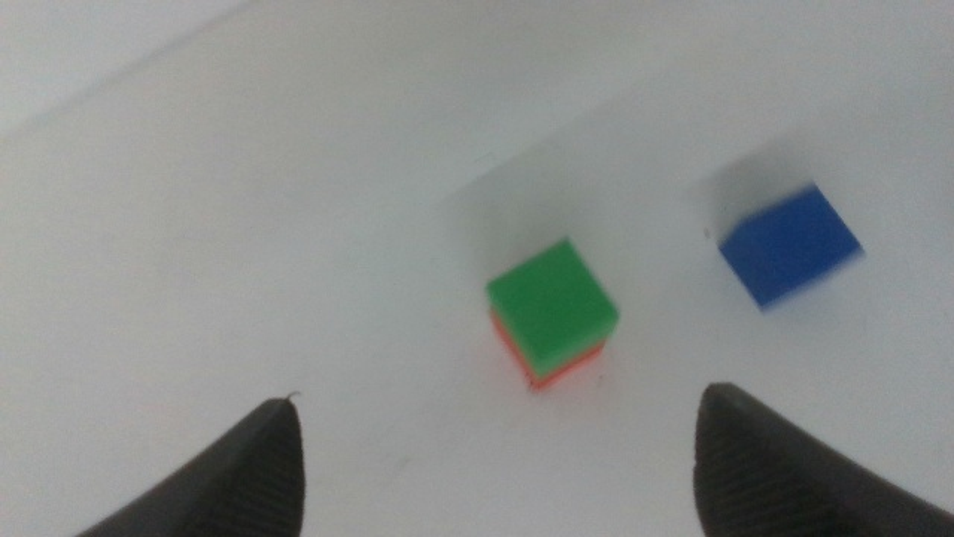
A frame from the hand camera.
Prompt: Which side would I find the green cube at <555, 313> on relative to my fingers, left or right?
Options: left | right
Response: right

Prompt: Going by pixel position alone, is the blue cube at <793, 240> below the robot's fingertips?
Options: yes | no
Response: no

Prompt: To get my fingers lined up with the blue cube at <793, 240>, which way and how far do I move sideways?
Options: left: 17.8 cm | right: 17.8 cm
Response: right: 17.8 cm

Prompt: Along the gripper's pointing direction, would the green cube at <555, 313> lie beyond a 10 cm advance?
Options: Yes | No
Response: Yes

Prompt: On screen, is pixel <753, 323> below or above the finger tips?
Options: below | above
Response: above

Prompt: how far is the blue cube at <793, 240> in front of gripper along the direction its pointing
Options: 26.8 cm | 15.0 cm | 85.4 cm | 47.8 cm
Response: 26.8 cm

